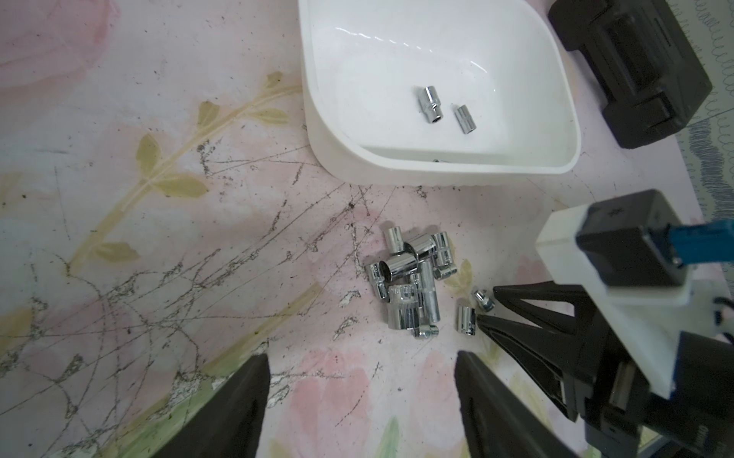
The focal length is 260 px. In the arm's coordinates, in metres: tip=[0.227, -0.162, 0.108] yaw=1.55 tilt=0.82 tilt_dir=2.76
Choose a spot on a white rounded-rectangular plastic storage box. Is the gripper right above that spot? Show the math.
White rounded-rectangular plastic storage box: at (380, 48)
Going straight down, the gripper lands at: (317, 339)
Offset right in the image ~ 0.046 m
Offset up in the image ~ 0.238 m
Image right, in the arm's axes = (cos(yaw), sin(yaw)) = (cos(1.55), sin(1.55)) = (0.021, 1.000)
Image up, in the arm's axes = (-sin(yaw), cos(yaw)) = (-1.000, 0.021)
Move = offset right * image right + offset up * image up = 0.046 * (0.021, 1.000) + 0.238 * (-1.000, 0.021) = (-0.237, 0.051) m
New position = tip + move = (0.227, -0.162) + (-0.237, 0.051) = (-0.010, -0.111) m
Distance to move = sqrt((-0.237)**2 + 0.051**2) = 0.242 m
Lined up (within 0.02 m)? 0.242 >= 0.02, so no
